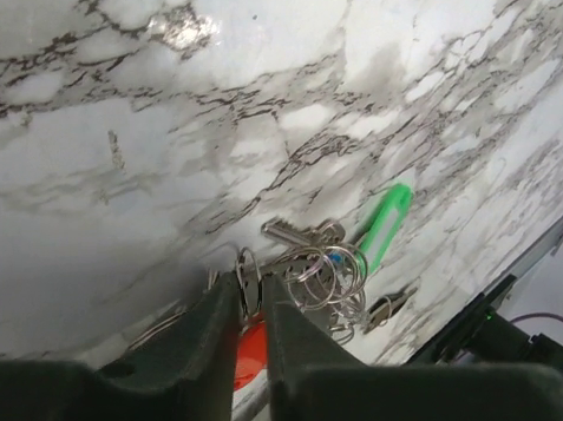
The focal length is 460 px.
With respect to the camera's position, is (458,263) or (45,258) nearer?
(45,258)

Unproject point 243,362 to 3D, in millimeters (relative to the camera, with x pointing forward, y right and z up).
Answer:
(179, -15, -60)

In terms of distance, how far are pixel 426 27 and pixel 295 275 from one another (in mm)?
103

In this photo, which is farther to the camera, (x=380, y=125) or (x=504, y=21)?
(x=504, y=21)

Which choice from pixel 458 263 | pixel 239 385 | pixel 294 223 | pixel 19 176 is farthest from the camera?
pixel 458 263

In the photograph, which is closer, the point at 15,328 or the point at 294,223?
the point at 15,328

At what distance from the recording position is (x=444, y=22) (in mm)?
169

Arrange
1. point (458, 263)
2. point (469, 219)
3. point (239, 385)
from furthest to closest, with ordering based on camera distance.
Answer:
point (458, 263) → point (469, 219) → point (239, 385)

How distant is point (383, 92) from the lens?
165mm

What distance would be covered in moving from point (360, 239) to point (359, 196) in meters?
0.031

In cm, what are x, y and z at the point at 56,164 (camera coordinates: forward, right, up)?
(9.2, -4.6, 0.9)

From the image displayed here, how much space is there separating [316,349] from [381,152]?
121 mm

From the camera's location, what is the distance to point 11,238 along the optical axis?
9.4 centimetres

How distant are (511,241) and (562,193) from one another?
13.8cm

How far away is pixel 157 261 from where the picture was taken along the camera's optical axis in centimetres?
12.9

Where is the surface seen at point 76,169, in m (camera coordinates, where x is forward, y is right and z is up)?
(0.096, -0.043, 0.009)

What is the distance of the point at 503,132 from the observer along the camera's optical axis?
28.7 centimetres

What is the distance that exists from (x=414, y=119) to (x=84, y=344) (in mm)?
149

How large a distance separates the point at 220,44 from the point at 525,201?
0.423 meters

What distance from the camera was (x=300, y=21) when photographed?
0.392 feet

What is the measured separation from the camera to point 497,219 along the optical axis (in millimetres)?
405

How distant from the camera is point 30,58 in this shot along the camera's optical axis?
7.9cm

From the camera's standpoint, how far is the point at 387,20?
0.145 meters
